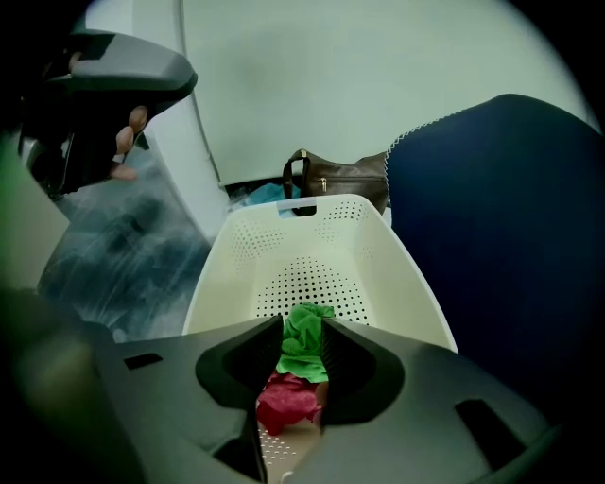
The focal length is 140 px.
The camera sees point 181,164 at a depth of 33 centimetres.
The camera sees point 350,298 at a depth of 25 centimetres.
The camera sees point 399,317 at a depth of 16 centimetres.
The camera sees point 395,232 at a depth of 28 centimetres.
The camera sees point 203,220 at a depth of 47 centimetres.
